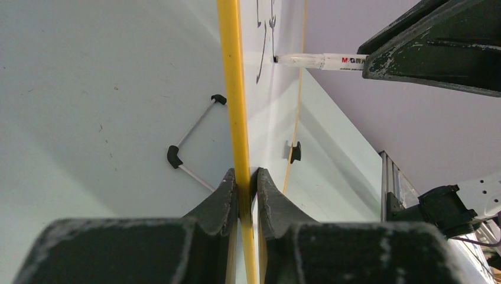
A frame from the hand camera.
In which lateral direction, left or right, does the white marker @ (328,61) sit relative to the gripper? Right.
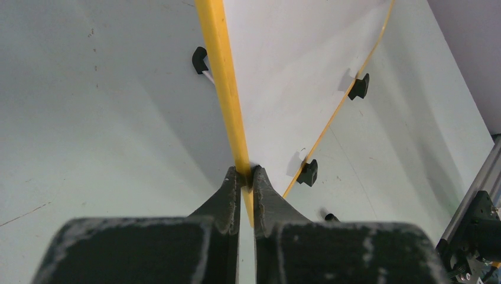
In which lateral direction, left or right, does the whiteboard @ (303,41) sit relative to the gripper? Right.
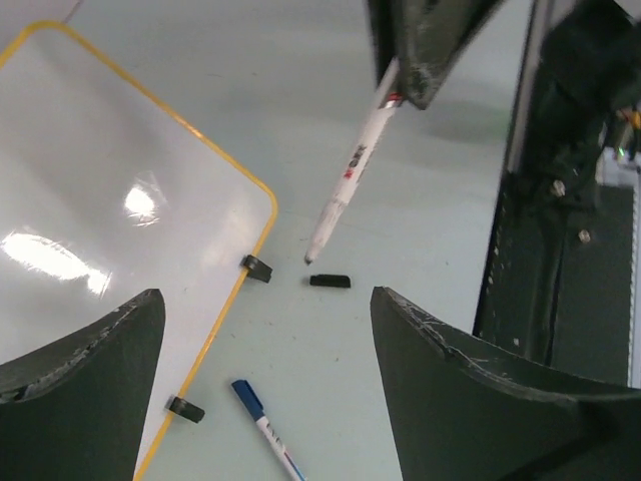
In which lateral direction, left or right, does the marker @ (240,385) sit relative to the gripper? Left.
